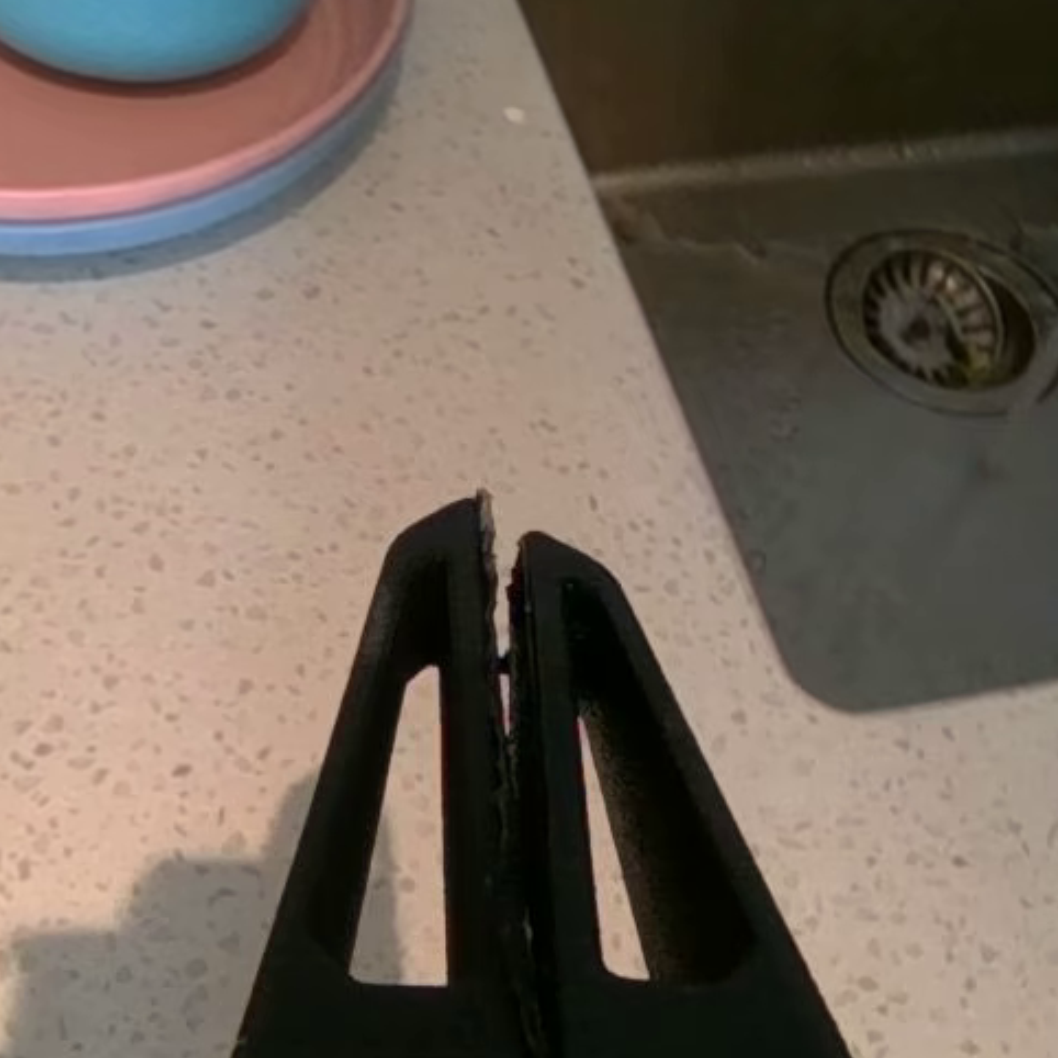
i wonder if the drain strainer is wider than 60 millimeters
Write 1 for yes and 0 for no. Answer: 1
